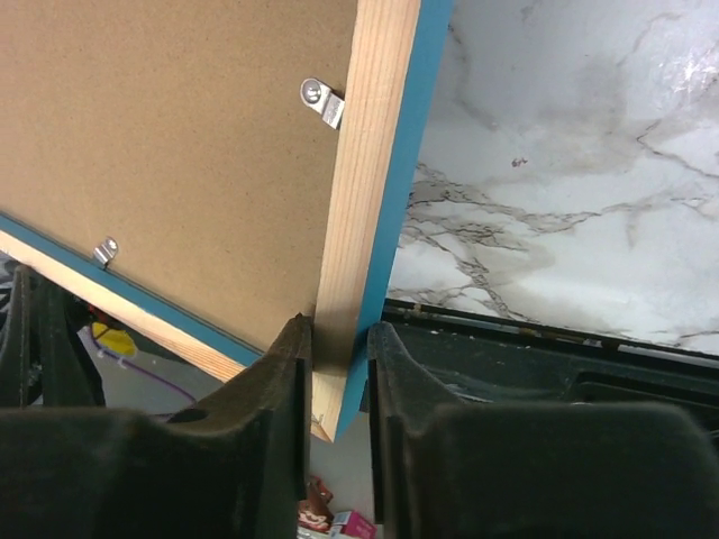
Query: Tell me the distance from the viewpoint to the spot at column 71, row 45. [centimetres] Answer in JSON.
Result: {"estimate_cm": 17.0}
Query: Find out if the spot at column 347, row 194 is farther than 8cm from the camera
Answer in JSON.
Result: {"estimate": true}
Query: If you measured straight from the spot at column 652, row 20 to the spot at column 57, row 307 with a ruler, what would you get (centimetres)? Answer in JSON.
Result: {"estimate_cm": 28.3}
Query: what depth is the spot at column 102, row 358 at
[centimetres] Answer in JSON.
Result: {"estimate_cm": 57.2}
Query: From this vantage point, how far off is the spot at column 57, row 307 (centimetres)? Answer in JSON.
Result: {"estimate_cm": 21.1}
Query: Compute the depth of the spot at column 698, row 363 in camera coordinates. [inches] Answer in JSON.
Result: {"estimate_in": 9.8}
